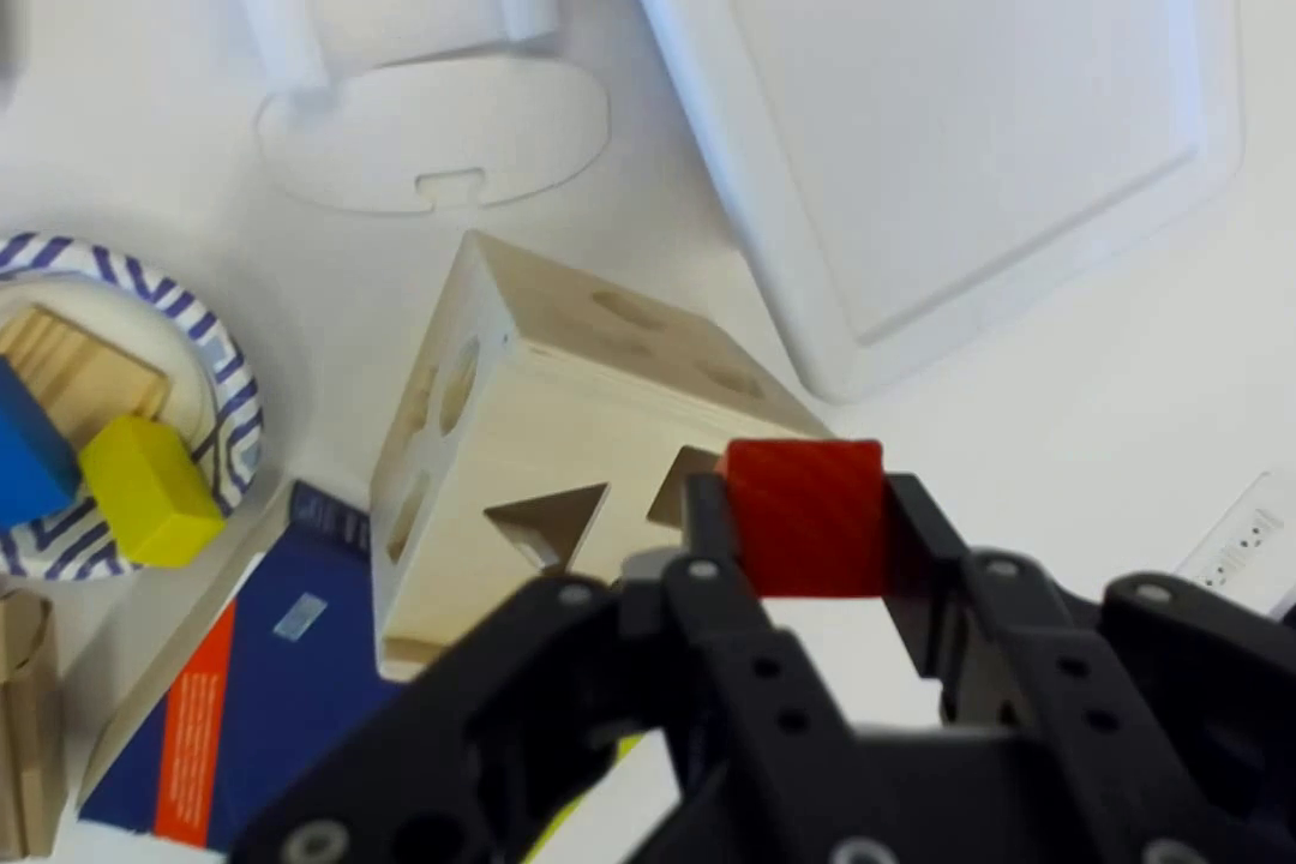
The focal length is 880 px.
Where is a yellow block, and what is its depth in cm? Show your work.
Position in the image: (143, 478)
Edges: (114, 419), (186, 564)
Size in pixels = √((186 − 114)² + (564 − 419)²) = 162 px
Real size ≈ 6.7 cm
Distance = focal length × real size ÷ size in pixels = 880 × 6.7 ÷ 162 = 36.4 cm
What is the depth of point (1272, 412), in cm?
62.7
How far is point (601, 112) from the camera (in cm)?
39.7
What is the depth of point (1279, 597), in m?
0.736
